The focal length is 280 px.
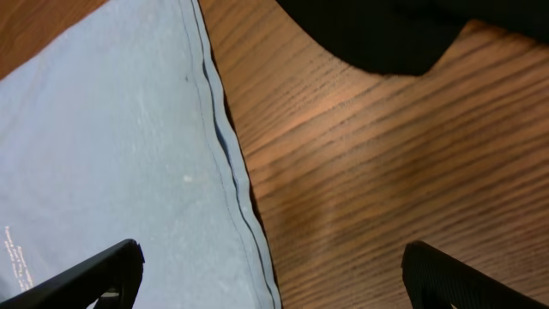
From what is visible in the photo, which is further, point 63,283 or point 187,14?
point 187,14

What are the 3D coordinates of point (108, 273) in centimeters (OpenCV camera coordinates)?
(-4.5, 3.3, 7.6)

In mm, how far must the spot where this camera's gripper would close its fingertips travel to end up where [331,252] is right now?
86

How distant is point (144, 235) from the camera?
21.6 cm

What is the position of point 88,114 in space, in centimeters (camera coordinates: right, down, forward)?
(-15.0, -3.2, 22.6)

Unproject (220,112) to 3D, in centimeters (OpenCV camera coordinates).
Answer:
(-3.4, -2.7, 18.5)

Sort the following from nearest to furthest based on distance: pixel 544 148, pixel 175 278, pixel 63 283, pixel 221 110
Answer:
pixel 63 283 → pixel 544 148 → pixel 221 110 → pixel 175 278

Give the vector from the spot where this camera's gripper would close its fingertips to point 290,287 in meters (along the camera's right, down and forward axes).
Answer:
(0.012, 0.051, 0.084)

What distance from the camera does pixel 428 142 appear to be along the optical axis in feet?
0.478

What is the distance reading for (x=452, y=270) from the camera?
7.0 centimetres

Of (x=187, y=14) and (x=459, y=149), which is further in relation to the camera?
(x=187, y=14)

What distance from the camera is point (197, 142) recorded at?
193mm

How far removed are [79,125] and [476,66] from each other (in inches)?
11.00

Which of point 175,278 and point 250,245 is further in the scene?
point 175,278

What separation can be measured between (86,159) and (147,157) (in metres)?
0.065

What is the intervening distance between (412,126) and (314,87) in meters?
0.058

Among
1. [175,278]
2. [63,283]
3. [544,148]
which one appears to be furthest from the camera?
[175,278]

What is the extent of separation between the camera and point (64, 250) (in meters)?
0.249

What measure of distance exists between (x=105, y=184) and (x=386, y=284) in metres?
0.219

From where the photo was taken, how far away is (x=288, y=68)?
0.168 metres

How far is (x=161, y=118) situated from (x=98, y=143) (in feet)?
0.222

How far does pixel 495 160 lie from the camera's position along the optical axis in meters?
0.137

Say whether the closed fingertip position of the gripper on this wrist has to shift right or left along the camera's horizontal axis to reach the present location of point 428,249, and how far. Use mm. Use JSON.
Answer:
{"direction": "right", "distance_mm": 47}

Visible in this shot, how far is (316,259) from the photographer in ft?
0.563

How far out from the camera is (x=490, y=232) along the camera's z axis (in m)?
0.140

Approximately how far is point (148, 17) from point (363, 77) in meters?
0.156

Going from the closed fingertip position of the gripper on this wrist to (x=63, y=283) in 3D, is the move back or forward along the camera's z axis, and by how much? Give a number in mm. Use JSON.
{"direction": "back", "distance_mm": 33}
